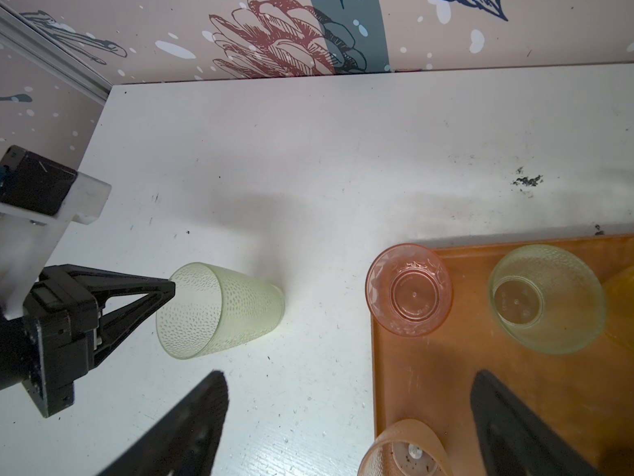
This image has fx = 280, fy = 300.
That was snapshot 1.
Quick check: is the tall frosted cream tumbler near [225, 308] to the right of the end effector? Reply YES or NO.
NO
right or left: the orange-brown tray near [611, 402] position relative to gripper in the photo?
right
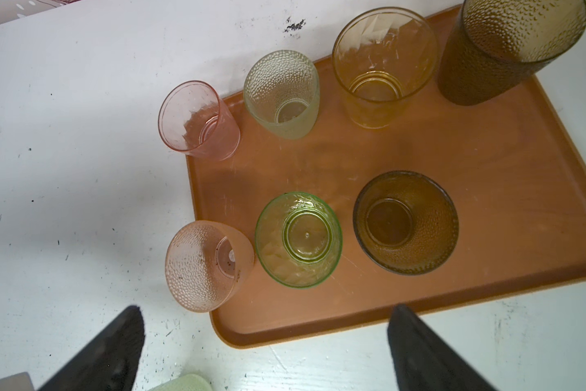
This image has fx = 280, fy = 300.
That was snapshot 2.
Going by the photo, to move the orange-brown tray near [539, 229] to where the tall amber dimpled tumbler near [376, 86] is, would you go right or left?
left
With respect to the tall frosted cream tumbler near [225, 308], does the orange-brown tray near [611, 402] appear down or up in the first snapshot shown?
down
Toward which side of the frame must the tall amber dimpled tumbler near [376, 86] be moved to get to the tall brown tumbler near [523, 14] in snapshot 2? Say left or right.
right
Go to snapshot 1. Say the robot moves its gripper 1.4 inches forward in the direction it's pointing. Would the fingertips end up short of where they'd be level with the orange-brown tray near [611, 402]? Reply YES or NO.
YES
